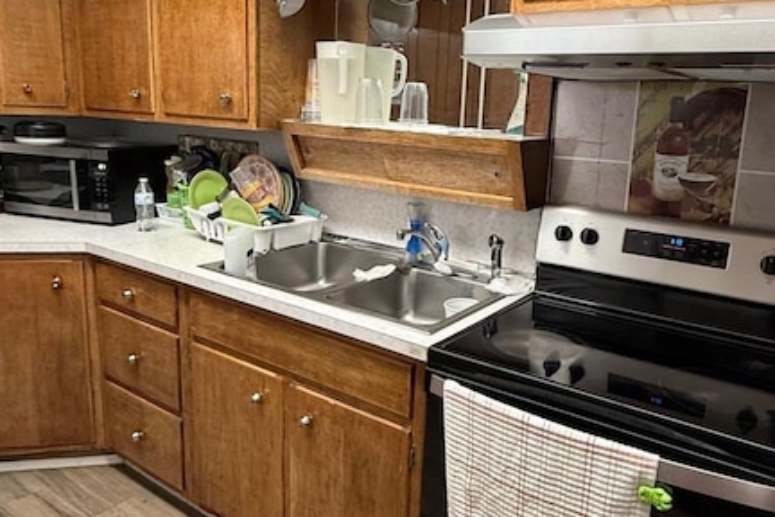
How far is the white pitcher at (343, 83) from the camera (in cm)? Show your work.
Endpoints: (341, 41), (336, 124)
Real size ≈ 26.8 cm
Size in pixels = √((341 - 336)² + (124 - 41)²) = 83 px
Focal length ≈ 630 px
Distance from the camera = focal length · real size / size in pixels = 630 · 26.8 / 83 = 203.4 cm
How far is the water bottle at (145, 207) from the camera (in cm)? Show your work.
Endpoints: (143, 176), (147, 231)
Real size ≈ 21.6 cm
Size in pixels = √((147 - 143)² + (231 - 176)²) = 55 px
Distance from the camera = focal length · real size / size in pixels = 630 · 21.6 / 55 = 247.4 cm
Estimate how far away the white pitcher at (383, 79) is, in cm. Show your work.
Endpoints: (386, 46), (384, 122)
Real size ≈ 24.4 cm
Size in pixels = √((386 - 384)² + (122 - 46)²) = 76 px
Distance from the camera = focal length · real size / size in pixels = 630 · 24.4 / 76 = 202.3 cm
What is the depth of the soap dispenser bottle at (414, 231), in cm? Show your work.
Endpoints: (416, 201), (416, 260)
Real size ≈ 18.6 cm
Size in pixels = 260 - 201 = 59 px
Distance from the camera = focal length · real size / size in pixels = 630 · 18.6 / 59 = 198.6 cm
